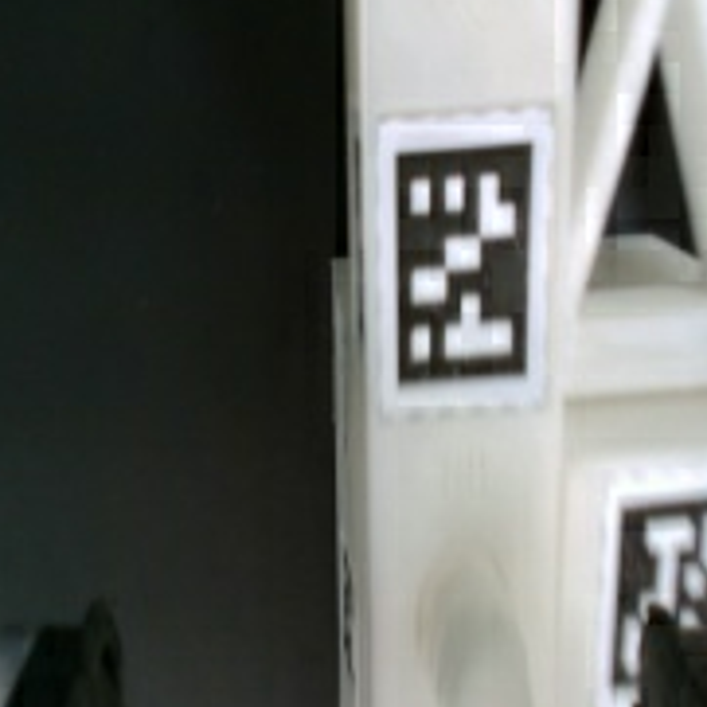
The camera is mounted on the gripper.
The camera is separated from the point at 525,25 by 86 millimeters.
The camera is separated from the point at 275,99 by 183 millimeters.
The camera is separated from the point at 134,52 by 177 millimeters.
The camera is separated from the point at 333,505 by 205 millimeters.
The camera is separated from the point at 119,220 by 185 millimeters.
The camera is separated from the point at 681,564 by 103 millimeters.
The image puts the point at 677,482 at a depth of 100 millimeters.
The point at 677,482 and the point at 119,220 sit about 153 millimeters from each other.
